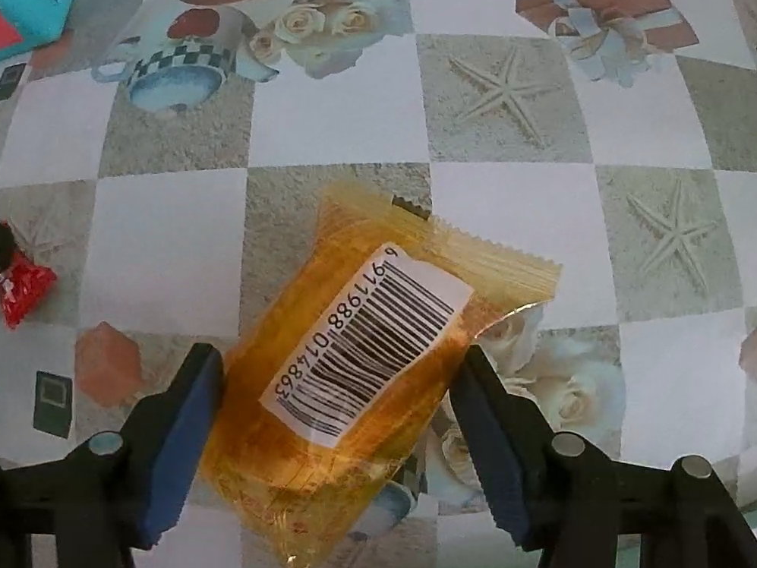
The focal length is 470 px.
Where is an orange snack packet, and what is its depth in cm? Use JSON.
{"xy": [342, 374], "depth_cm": 10.1}
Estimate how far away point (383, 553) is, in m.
0.127
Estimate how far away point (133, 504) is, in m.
0.063
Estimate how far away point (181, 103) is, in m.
0.183
